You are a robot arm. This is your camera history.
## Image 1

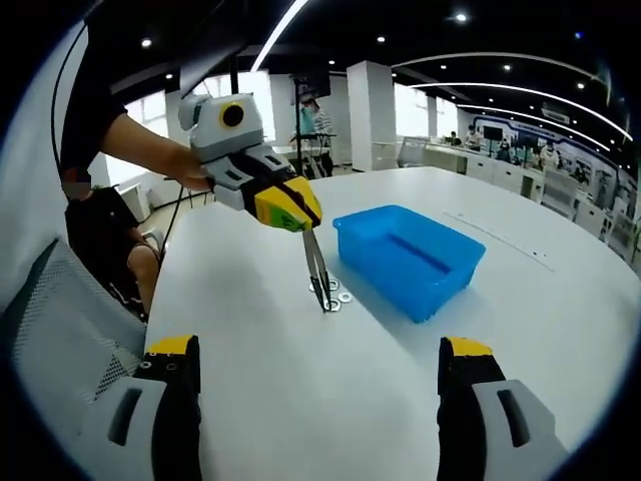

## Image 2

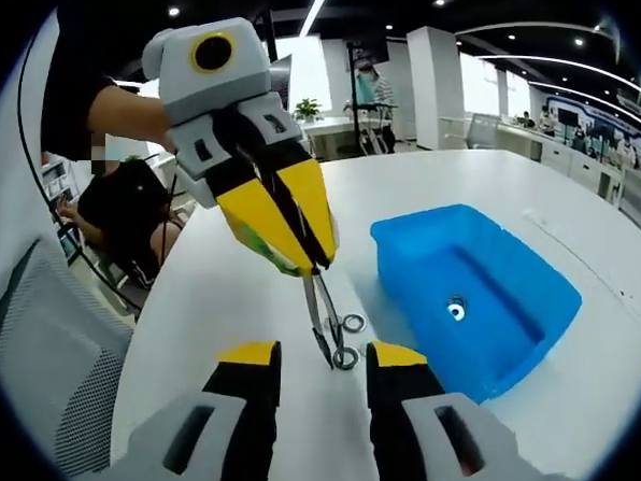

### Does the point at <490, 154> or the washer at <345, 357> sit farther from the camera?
the point at <490, 154>

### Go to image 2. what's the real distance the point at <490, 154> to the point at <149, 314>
40.1 inches

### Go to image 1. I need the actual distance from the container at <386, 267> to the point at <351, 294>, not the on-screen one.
2.0 inches

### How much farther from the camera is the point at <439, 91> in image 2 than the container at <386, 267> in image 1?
104.3 inches

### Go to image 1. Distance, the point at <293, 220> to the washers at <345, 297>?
4.5 inches

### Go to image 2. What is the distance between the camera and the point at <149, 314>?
7.7 inches

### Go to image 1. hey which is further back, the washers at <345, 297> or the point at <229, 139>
the washers at <345, 297>

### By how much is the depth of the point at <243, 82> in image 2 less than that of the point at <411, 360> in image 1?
1.2 inches

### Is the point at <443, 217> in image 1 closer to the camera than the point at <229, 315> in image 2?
no

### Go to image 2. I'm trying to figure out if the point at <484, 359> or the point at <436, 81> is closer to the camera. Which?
the point at <484, 359>

